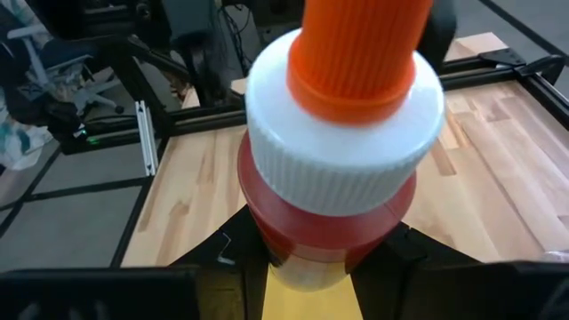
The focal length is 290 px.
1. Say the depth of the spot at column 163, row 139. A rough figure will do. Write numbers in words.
Sixty-six centimetres
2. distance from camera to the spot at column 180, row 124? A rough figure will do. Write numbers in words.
Sixty-six centimetres
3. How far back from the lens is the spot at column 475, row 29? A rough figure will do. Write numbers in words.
Two hundred twenty-one centimetres
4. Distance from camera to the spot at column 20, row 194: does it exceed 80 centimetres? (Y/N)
Y
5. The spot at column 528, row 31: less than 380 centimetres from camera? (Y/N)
Y
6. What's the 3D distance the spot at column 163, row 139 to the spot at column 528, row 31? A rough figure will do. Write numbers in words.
Two hundred sixty centimetres
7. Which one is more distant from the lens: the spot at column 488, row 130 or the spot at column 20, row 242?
The spot at column 20, row 242
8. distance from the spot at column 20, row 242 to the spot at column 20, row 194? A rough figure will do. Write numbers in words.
Fifty centimetres
